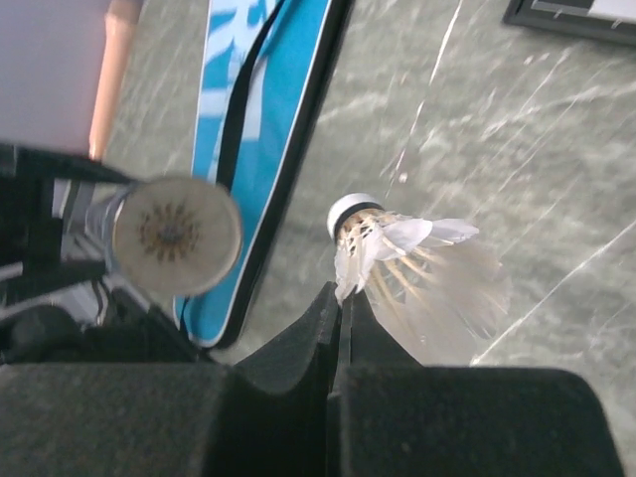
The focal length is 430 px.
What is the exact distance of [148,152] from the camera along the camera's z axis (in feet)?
1.965

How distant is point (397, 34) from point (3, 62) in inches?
21.45

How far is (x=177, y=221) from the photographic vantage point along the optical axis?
9.48 inches

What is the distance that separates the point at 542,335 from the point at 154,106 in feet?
1.797

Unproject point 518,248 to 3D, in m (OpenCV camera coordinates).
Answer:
(0.136, 0.007, 0.281)

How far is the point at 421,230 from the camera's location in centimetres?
14.0

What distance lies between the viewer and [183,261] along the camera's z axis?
244mm

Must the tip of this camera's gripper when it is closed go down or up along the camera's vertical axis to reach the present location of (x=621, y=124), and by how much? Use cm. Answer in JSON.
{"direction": "up", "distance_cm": 8.8}

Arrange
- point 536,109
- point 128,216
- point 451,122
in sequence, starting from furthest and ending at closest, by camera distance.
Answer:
point 451,122 → point 536,109 → point 128,216

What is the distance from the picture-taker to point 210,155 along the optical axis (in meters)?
0.486

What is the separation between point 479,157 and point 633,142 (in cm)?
9.6

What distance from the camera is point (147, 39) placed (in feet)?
2.039

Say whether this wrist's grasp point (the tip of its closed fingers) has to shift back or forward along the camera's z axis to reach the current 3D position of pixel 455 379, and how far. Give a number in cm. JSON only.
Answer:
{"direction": "back", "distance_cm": 11.7}

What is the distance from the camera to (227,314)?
1.451 feet

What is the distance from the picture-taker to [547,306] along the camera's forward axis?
0.267 m

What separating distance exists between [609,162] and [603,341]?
0.110 m

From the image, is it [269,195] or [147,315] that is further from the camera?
[147,315]

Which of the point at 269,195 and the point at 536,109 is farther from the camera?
the point at 269,195

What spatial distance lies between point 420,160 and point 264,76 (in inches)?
7.82

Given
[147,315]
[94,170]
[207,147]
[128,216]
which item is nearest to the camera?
[128,216]

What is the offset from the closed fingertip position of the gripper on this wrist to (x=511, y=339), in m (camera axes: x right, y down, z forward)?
(0.122, 0.050, 0.132)

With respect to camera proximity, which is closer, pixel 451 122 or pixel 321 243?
pixel 451 122

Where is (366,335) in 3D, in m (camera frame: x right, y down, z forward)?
(0.011, 0.021, 0.094)

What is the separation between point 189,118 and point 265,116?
15.3 centimetres

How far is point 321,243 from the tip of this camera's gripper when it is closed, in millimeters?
246

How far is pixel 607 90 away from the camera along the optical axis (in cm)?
25.1

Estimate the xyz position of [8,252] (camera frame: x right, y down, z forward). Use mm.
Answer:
(-228, 11, 341)
